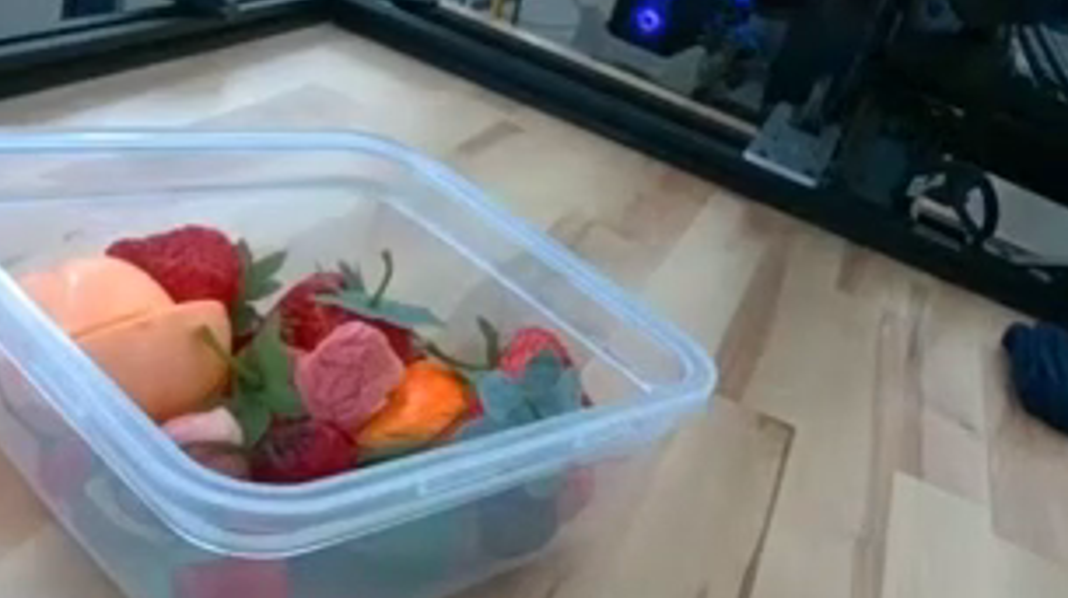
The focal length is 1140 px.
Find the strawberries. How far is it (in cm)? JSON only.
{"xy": [302, 452], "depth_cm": 30.1}
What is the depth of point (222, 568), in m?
0.239
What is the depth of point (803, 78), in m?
0.681
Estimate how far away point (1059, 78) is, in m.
0.674
